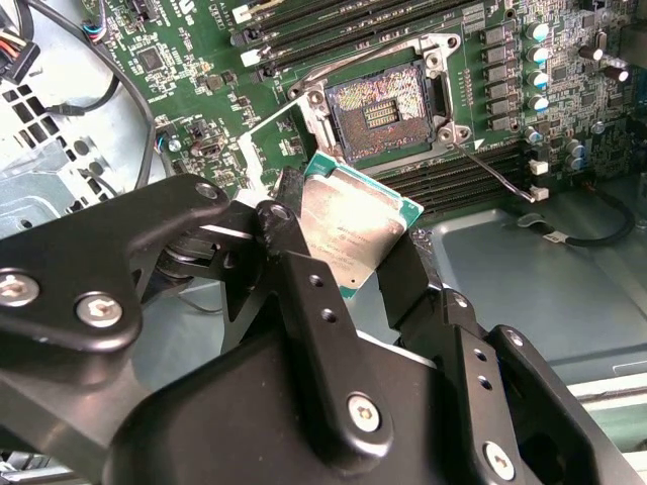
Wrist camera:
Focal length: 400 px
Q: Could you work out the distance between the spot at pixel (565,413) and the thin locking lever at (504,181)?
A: 212 mm
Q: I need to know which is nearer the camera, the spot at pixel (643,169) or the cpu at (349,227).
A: the cpu at (349,227)
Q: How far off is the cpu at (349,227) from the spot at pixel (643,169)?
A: 239 mm
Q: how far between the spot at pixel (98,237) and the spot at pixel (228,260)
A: 42 mm
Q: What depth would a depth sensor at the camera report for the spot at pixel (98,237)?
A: 76 mm
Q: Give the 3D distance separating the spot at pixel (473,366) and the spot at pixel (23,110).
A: 283 mm
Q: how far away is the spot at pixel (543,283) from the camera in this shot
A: 230 mm
